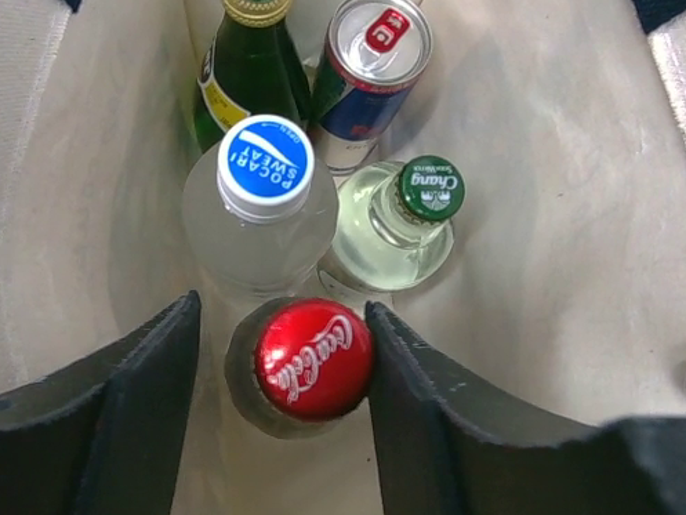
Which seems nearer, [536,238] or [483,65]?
[536,238]

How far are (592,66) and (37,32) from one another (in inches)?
6.60

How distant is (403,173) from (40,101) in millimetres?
135

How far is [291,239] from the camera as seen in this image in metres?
0.200

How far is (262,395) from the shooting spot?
0.120m

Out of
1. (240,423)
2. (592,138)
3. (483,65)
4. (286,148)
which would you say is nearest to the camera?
(286,148)

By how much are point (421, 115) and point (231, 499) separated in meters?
0.258

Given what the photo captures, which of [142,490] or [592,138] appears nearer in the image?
[142,490]

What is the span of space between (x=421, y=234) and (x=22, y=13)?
6.38 inches

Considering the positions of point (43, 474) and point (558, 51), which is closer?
point (43, 474)

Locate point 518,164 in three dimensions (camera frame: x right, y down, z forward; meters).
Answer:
(0.073, -0.039, 0.232)

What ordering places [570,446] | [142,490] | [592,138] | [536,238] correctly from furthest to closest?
[536,238]
[592,138]
[142,490]
[570,446]

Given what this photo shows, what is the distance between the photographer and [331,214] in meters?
0.219

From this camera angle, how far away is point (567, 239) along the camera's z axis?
0.665 feet

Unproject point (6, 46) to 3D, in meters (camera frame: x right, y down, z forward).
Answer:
(-0.068, -0.043, 0.102)

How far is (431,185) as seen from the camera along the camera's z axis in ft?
0.699

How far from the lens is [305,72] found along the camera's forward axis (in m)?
0.303

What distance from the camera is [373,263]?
25.6 cm

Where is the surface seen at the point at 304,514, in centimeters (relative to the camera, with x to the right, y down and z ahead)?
(-2.4, 16.0, 33.9)

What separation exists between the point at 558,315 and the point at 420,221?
0.061m

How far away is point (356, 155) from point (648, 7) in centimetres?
21.2

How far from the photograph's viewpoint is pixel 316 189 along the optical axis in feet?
0.666

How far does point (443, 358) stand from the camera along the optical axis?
0.340ft
